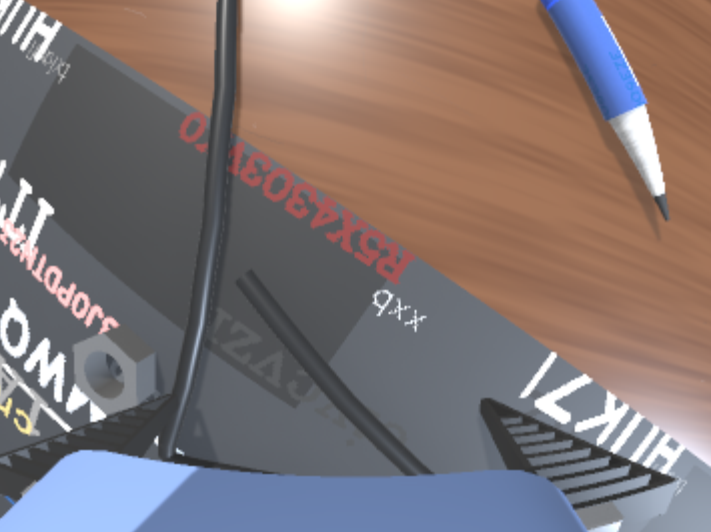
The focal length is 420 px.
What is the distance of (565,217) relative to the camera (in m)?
0.122

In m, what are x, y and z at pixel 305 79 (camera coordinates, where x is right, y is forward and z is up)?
(-0.015, 0.120, 0.057)

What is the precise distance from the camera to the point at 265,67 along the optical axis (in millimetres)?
120

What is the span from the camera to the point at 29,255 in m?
0.128

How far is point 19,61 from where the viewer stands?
121 mm

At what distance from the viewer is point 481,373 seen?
0.416 ft

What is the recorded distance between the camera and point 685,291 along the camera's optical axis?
0.122 m

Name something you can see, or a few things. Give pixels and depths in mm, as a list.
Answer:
- marker (605,73): 103 mm
- nut (101,377): 125 mm

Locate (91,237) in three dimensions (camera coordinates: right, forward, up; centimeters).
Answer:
(-9.1, 12.7, 0.9)

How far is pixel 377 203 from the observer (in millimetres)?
123

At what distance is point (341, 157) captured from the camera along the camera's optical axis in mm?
122
